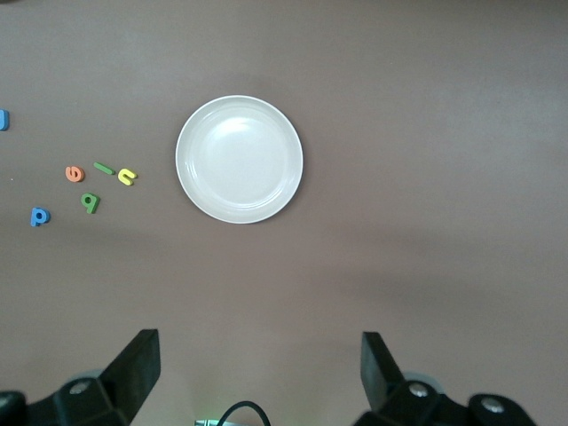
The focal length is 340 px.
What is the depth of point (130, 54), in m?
0.526
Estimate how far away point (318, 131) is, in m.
0.547
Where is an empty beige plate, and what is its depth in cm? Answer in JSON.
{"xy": [238, 159], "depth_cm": 55.5}
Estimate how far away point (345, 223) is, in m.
0.581
